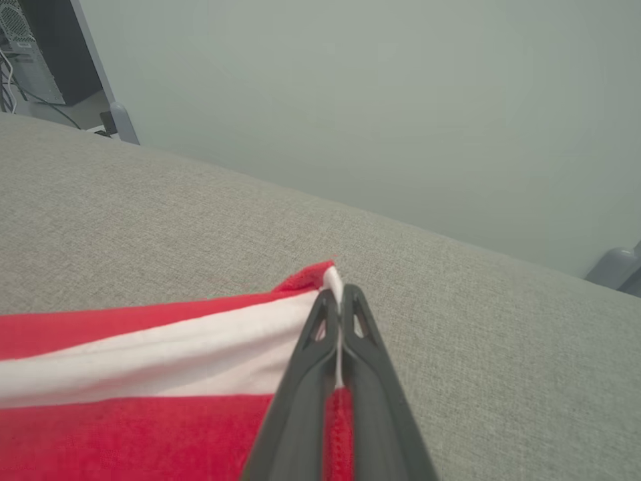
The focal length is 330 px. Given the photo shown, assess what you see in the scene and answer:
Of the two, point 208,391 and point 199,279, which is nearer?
point 208,391

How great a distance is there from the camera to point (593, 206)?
1.361 feet

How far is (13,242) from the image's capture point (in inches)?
8.17

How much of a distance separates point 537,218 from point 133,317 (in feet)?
1.665

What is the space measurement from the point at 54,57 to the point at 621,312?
156.2 centimetres

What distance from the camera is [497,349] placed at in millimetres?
158

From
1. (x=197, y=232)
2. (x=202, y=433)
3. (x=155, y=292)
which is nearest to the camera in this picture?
(x=202, y=433)

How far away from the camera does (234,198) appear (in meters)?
0.255

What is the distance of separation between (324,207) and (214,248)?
8.7 centimetres

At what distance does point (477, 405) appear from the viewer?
0.135m

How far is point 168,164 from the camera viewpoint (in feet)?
0.967

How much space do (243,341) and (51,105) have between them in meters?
1.490

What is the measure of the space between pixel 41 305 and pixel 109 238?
0.054 meters

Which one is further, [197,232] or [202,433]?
[197,232]

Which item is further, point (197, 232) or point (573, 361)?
point (197, 232)

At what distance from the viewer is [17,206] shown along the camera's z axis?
0.777 feet

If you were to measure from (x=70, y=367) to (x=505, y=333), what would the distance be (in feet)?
0.671

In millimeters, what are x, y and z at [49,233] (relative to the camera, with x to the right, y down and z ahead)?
(-172, -4, 214)

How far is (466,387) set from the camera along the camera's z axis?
0.462 ft

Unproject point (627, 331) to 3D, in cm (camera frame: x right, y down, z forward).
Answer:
(17.4, 5.1, 17.2)

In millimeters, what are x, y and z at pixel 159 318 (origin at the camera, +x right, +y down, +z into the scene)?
(-78, 38, 159)

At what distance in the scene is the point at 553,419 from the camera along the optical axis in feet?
0.428

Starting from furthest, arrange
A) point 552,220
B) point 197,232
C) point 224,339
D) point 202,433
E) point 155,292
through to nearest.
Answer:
point 552,220, point 197,232, point 155,292, point 224,339, point 202,433
